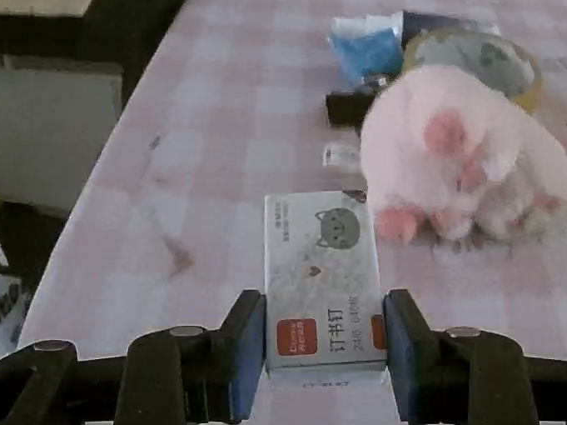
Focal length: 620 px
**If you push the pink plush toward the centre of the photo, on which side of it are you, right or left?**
Right.

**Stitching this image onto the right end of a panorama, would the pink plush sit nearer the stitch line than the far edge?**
No.

